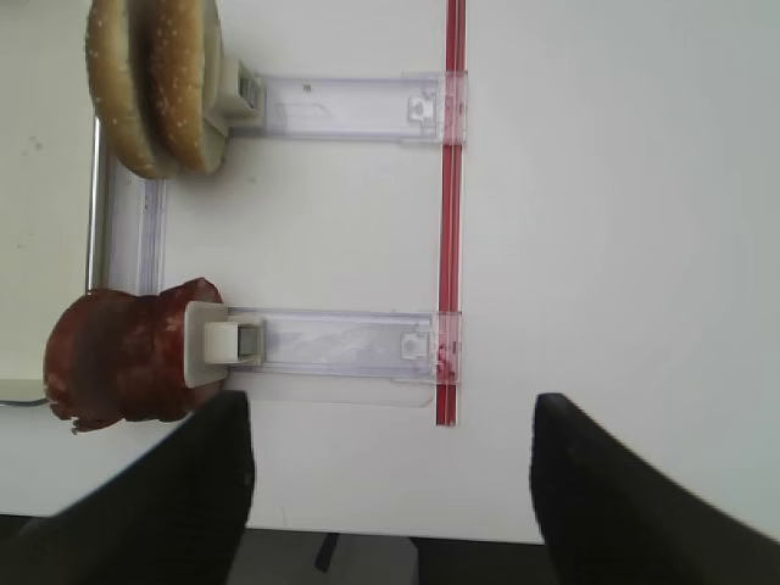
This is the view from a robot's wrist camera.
I want to know how far the red strip located at (451, 287) is from the camera. Use metres. Tell me briefly.
The distance between the lens and the red strip located at (451, 287) is 0.320 m.

Gripper aimed at the red strip located at (451, 287), within 0.04 m? Yes or no?
no

